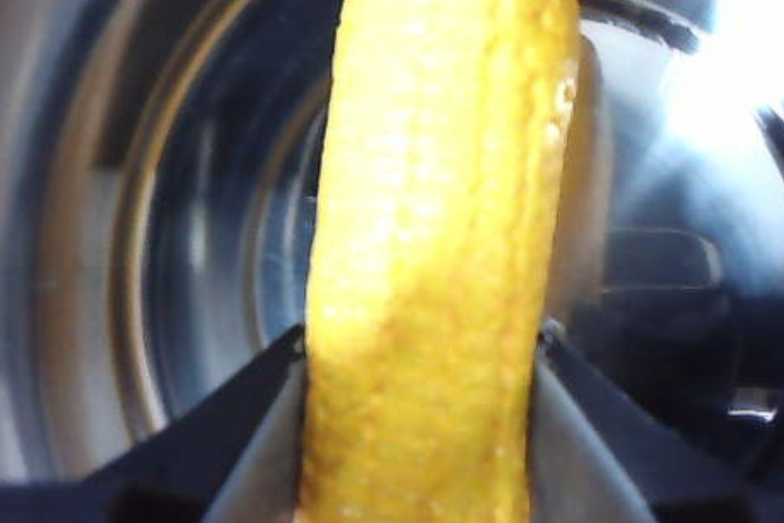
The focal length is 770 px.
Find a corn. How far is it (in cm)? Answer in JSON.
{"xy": [455, 62], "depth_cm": 10.6}
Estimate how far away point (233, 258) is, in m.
0.198
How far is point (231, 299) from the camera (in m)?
0.198
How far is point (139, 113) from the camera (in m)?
0.174
